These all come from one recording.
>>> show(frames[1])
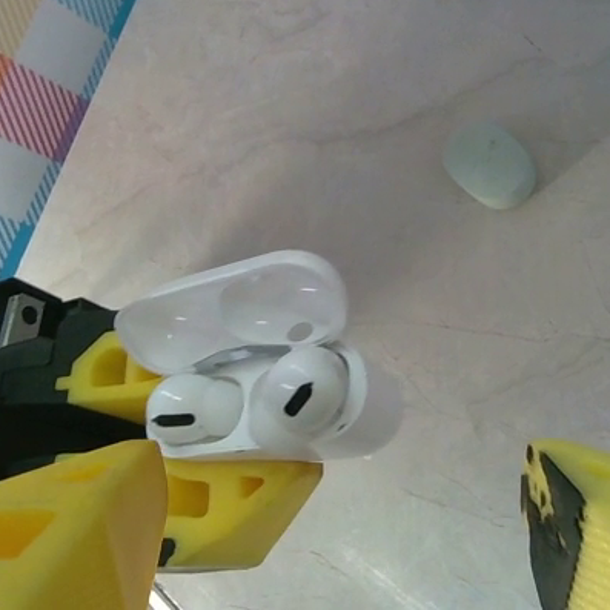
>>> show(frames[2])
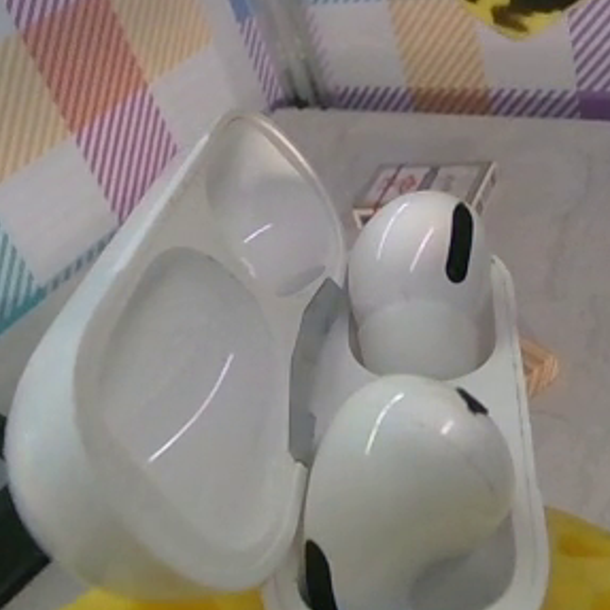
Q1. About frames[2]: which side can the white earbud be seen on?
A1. right

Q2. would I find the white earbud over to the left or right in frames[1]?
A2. left

